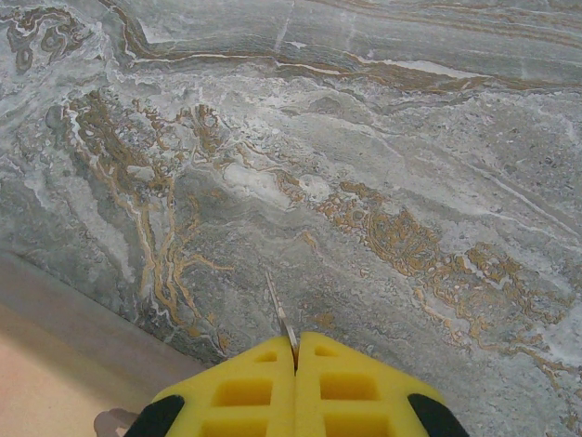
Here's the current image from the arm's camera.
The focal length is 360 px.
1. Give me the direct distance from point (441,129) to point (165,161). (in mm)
About 148 millimetres.
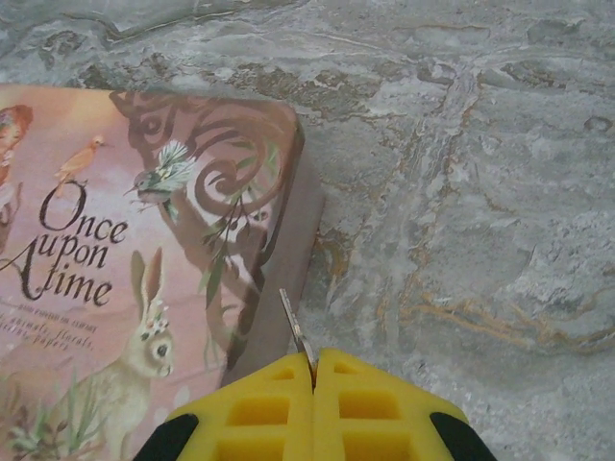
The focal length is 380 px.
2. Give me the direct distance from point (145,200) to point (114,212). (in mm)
About 17 millimetres.
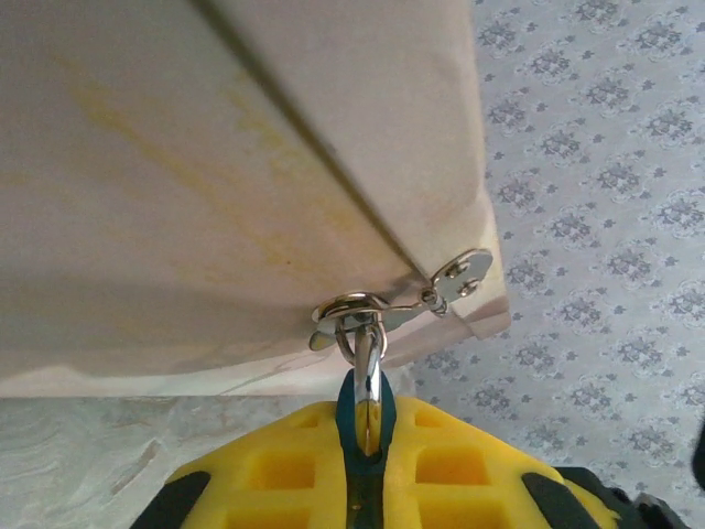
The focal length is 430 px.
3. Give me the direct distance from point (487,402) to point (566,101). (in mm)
About 439 millimetres.
